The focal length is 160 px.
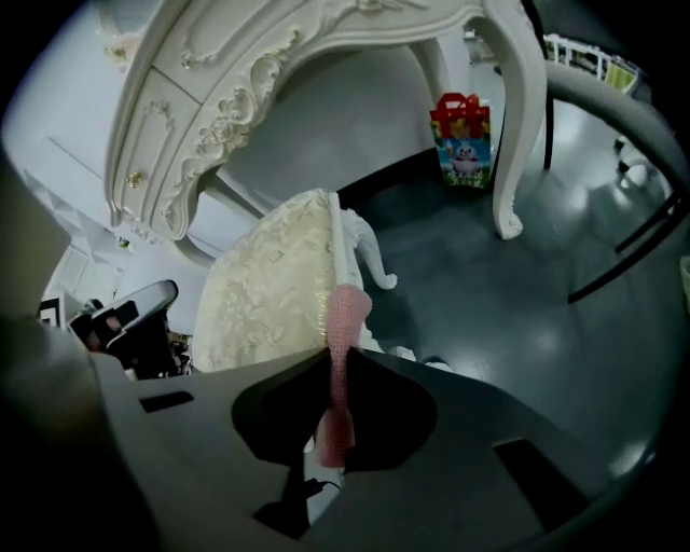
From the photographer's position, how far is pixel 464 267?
16.59 inches

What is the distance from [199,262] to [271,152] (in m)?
0.501

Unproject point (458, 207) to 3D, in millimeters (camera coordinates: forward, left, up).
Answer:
(492, -416, 225)

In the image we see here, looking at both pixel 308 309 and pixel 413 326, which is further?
pixel 413 326

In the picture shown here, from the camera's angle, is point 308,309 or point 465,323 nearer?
point 308,309

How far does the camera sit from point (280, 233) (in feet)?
0.596

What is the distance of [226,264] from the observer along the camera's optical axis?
24.5 cm

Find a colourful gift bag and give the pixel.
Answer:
[464, 136]

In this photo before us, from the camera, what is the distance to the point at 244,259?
21.0 centimetres

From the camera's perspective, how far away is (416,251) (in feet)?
1.724

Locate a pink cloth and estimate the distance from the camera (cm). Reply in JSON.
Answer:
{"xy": [346, 319], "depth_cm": 10.4}

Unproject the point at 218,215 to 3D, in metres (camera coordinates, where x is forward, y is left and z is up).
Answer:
(0.785, 0.722, 0.320)

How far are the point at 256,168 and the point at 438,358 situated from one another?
37.92 inches

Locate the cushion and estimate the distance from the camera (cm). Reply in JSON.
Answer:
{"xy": [270, 286], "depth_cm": 15.4}

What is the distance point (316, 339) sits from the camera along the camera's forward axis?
0.108 metres

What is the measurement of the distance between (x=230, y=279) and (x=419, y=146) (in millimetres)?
777

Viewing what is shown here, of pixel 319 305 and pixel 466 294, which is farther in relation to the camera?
pixel 466 294

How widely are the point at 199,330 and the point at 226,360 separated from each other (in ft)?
0.455

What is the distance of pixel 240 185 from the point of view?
66.1cm

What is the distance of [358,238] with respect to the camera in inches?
10.45
